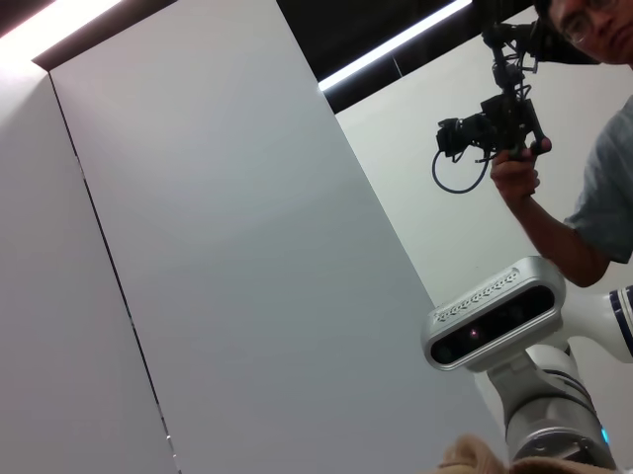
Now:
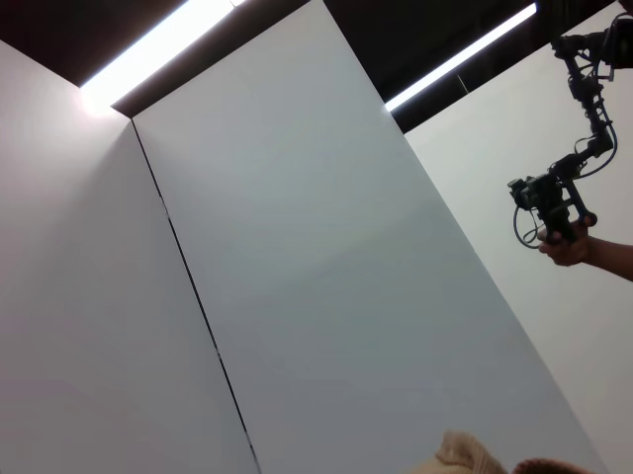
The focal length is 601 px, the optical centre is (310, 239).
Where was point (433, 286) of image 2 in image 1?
[352, 261]
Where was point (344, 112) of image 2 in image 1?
[274, 81]
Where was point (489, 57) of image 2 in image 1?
[424, 43]
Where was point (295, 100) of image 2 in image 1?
[224, 65]
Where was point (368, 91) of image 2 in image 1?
[299, 62]
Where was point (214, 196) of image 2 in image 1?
[134, 159]
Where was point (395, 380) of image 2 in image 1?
[309, 352]
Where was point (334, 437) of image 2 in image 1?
[247, 407]
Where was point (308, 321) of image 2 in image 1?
[226, 291]
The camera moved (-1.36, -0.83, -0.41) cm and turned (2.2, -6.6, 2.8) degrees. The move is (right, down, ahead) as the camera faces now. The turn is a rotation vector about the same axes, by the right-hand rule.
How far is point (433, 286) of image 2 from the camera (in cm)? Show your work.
Same point in image 1: (352, 261)
Lens distortion: small
Corrected for the turn = (352, 261) rotated by (-2.2, 6.6, -2.8) degrees = (424, 281)
Disparity in x = 424 - 433 = -9 px, too small to triangulate
Depth by eye ≈ 84.8 cm
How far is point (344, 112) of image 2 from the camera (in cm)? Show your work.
Same point in image 1: (274, 81)
Lens distortion: small
Corrected for the turn = (274, 81) rotated by (-2.2, 6.6, -2.8) degrees = (336, 106)
Disparity in x = 336 - 344 = -8 px, too small to triangulate
Depth by eye ≈ 98.1 cm
